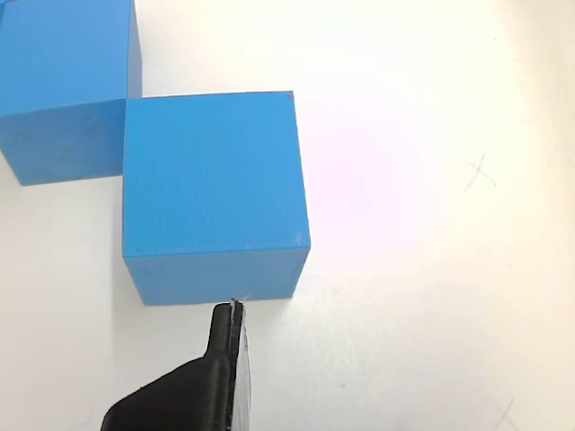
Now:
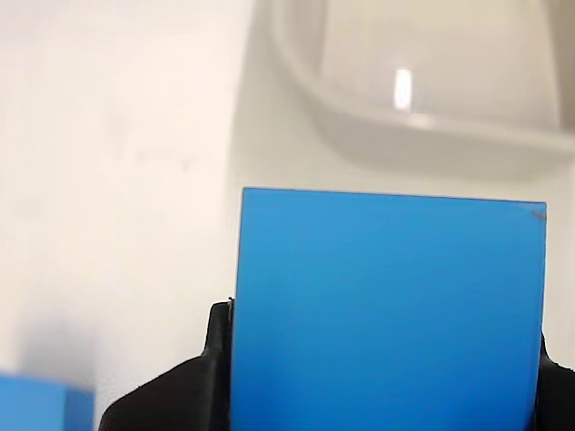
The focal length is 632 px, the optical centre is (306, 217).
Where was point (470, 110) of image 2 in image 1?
out of view
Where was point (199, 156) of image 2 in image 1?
out of view
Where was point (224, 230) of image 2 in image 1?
out of view
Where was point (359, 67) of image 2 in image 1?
out of view
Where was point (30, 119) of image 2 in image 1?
out of view
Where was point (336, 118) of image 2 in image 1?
out of view
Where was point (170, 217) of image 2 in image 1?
out of view
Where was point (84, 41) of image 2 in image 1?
out of view
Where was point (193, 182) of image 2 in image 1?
out of view
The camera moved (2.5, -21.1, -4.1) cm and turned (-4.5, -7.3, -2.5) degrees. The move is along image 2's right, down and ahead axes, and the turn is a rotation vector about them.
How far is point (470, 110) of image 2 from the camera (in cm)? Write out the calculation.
Same point in image 1: out of view, so can't triangulate
Estimated depth ≈ 34.0 cm
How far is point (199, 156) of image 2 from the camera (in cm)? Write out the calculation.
Same point in image 1: out of view, so can't triangulate
Estimated depth ≈ 32.5 cm
